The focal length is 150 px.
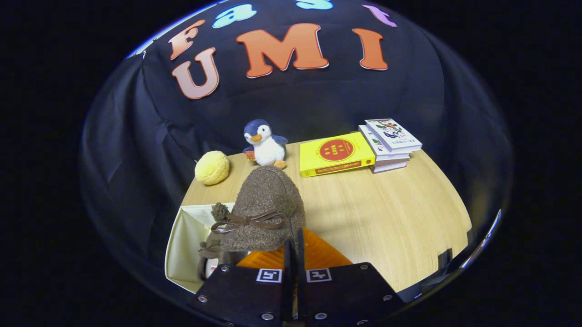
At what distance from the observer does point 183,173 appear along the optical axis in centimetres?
85.3

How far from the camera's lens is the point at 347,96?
57.7cm

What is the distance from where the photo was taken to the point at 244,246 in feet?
0.331

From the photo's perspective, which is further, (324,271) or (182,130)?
(182,130)

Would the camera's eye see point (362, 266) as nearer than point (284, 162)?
Yes

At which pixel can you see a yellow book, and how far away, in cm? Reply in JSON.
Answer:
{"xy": [336, 155], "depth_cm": 49.9}

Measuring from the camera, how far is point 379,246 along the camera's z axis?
28.6cm

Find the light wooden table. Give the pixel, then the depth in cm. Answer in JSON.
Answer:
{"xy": [363, 209], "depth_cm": 38.2}

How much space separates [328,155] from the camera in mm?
509

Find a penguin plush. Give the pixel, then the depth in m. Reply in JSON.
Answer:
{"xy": [265, 144], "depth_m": 0.522}

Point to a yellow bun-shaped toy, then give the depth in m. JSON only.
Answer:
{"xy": [212, 167], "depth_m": 0.521}

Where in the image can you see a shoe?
(266, 209)

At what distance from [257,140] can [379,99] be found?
609 millimetres

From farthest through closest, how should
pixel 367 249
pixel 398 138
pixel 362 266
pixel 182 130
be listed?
1. pixel 182 130
2. pixel 398 138
3. pixel 367 249
4. pixel 362 266

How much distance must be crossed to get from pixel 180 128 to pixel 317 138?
2.856 feet

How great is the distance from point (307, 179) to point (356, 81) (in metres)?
0.539

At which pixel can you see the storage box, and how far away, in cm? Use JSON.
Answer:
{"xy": [184, 245], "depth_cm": 23.8}

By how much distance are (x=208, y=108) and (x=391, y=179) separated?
918 millimetres

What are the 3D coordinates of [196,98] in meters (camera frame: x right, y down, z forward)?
(-0.530, -0.439, 0.579)

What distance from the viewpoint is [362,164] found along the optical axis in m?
0.461

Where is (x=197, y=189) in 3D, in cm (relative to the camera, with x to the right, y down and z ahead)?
(-43.9, 10.1, 56.4)

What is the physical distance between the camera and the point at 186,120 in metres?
0.688

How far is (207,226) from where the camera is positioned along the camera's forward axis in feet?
1.140
